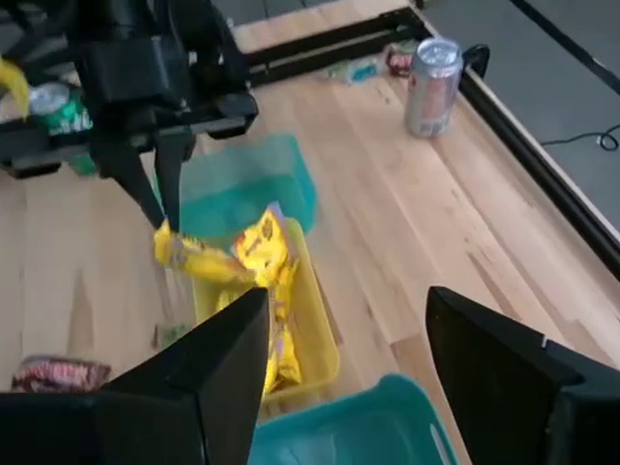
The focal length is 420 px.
[request] whats the distance gripper tips -> the yellow packet located at 184,253
[reply] 22.9 cm away.
[request] So how far away from us is the teal bin located at 376,428 in this picture?
[reply] 40.9 cm or so.
[request] Relative to the hand, does the teal bin located at 376,428 fall on the left or right?
[reply] Right, as far as I can tell.
